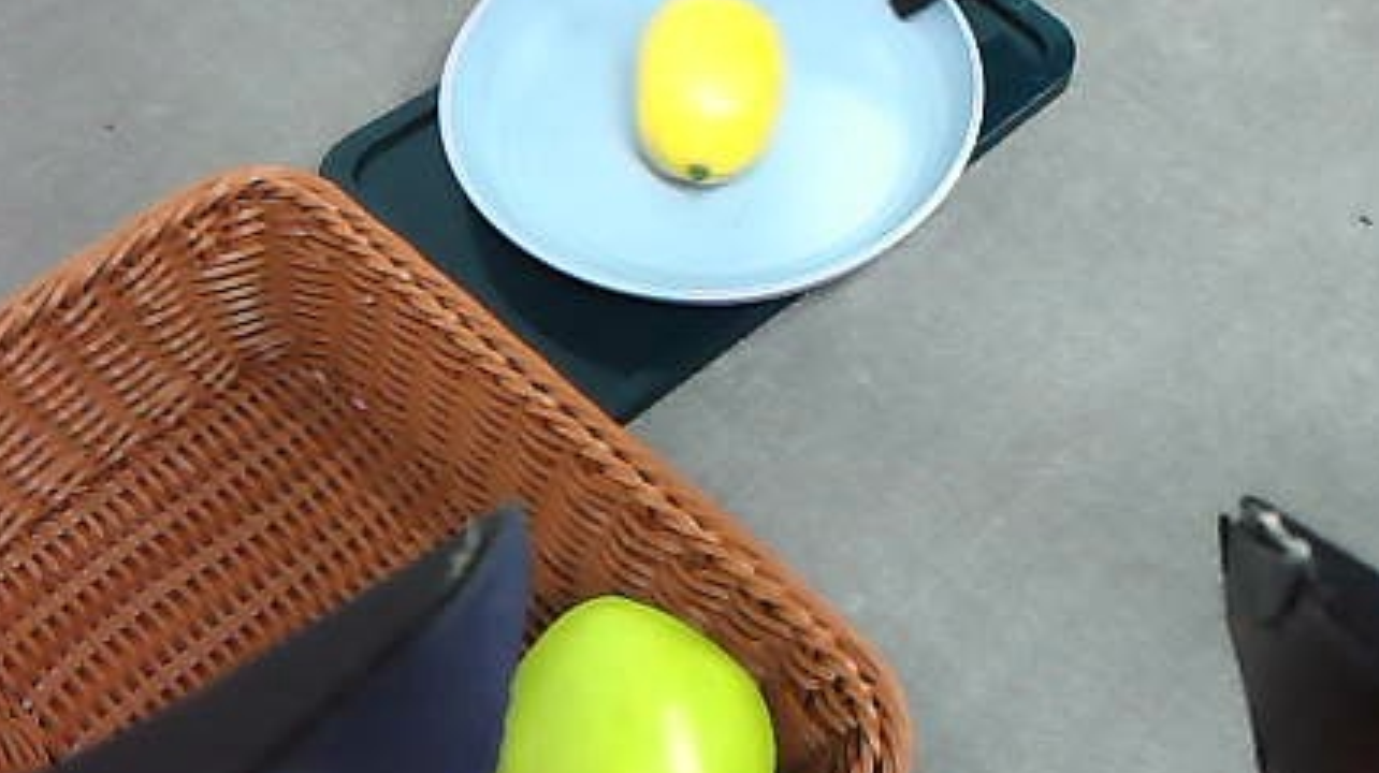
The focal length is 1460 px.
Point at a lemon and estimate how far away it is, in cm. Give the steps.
Location: (703, 82)
Opposite edges: (636, 88), (784, 88)
Apparent size = 784 - 636 = 148 px
Real size: about 5.5 cm
Depth = focal length * real size / apparent size = 1460 * 5.5 / 148 = 54.3 cm
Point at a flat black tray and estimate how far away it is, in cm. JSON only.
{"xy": [571, 320], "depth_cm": 51.6}
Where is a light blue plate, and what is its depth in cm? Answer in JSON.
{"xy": [829, 172], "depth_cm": 55.7}
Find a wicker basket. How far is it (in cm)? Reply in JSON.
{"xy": [153, 417], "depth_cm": 47.5}
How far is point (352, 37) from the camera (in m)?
0.60
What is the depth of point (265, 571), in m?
0.45
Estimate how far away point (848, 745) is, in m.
0.38
